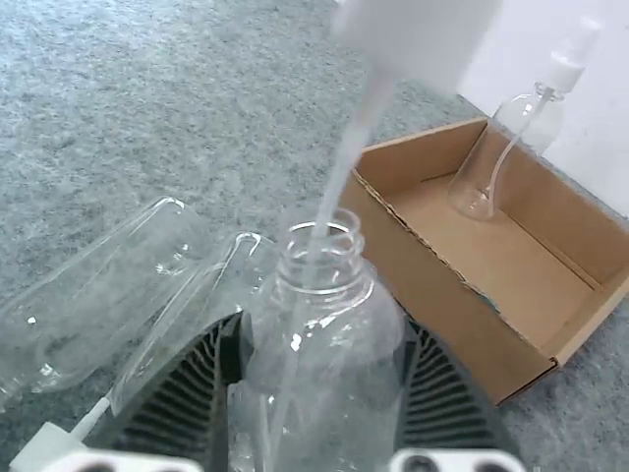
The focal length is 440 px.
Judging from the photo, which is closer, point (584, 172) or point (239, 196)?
point (239, 196)

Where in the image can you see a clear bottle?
[319,324]

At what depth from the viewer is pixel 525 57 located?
44.6 cm

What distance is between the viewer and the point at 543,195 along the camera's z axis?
335mm

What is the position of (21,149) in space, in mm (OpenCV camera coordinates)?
(-179, -52, 263)

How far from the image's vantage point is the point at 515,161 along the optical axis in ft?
1.024

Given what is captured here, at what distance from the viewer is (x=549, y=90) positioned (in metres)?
0.278

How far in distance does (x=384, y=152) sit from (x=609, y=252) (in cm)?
17.7

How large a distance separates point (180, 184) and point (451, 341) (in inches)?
7.44

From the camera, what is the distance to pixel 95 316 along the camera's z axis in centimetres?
20.8

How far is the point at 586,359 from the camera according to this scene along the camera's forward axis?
11.10 inches

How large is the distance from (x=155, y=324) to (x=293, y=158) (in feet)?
0.548

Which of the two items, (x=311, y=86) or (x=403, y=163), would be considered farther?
(x=311, y=86)

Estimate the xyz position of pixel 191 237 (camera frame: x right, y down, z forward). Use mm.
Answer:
(-76, 0, 256)

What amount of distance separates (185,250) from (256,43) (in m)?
0.278

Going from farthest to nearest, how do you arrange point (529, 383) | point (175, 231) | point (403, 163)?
point (403, 163) > point (175, 231) > point (529, 383)

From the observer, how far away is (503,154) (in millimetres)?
309

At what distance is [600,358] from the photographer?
0.286m
